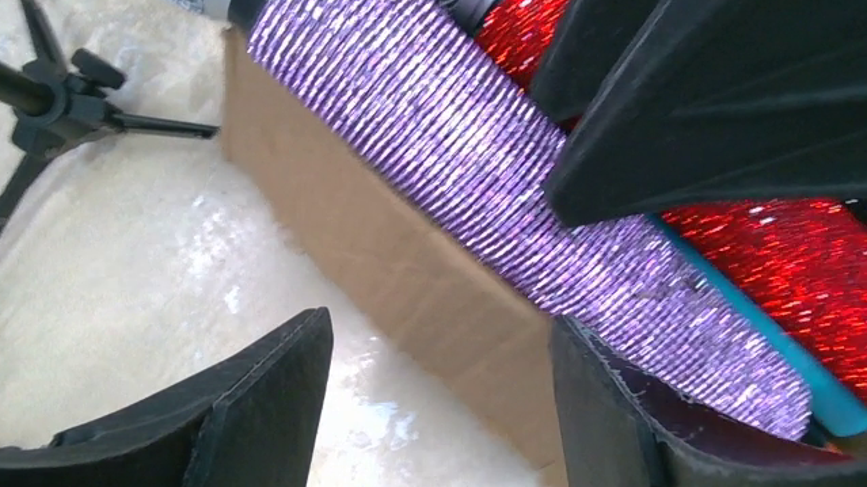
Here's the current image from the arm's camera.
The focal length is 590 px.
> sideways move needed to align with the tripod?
left: 6.6 inches
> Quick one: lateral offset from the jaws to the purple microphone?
left: 0.7 inches
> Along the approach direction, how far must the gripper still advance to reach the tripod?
4.8 inches
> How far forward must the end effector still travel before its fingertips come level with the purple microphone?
1.5 inches
